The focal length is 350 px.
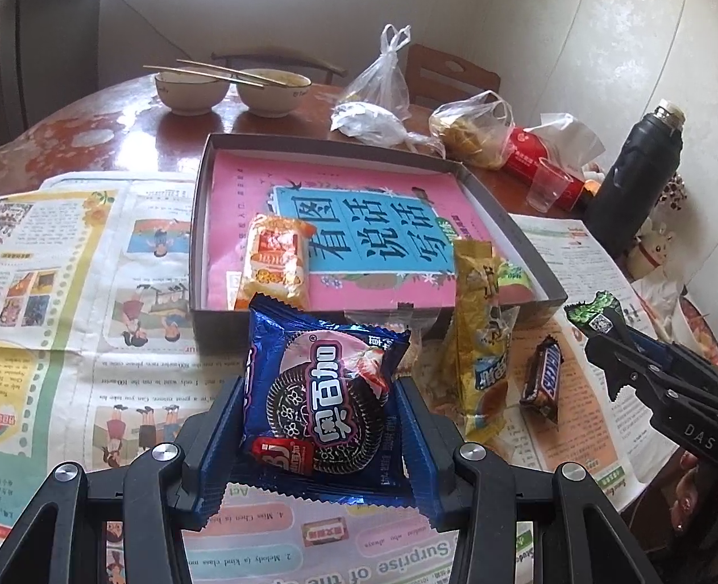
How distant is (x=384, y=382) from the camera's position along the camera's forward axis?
0.11 meters

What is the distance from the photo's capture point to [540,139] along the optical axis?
1.785ft

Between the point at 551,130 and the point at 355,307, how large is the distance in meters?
0.55

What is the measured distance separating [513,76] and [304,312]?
4.694ft

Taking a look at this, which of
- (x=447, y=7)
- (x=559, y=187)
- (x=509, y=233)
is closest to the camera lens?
(x=509, y=233)

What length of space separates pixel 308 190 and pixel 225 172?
0.264ft

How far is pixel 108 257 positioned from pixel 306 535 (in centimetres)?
22.9

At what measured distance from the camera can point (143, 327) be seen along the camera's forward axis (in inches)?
7.37

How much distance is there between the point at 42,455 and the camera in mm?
109

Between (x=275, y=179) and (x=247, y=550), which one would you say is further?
(x=275, y=179)

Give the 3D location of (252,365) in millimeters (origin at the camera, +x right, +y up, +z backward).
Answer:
(-36, -25, -112)

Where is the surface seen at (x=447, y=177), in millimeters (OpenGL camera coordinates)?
(112, 140, -409)

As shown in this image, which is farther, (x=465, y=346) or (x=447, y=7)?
(x=447, y=7)

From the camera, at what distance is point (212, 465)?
7.4 centimetres

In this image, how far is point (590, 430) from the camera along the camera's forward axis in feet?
0.77

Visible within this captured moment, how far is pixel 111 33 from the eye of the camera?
74.9cm

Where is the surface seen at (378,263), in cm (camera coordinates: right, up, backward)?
(1.5, 2.2, -27.6)

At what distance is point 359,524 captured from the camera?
15.0cm

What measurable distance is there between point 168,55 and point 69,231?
1.17 metres

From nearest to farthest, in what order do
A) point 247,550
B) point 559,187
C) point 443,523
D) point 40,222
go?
1. point 443,523
2. point 247,550
3. point 40,222
4. point 559,187

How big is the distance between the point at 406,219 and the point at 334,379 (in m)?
0.25

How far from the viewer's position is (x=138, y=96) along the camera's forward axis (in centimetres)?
44.0

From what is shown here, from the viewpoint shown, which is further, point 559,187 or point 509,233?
point 559,187
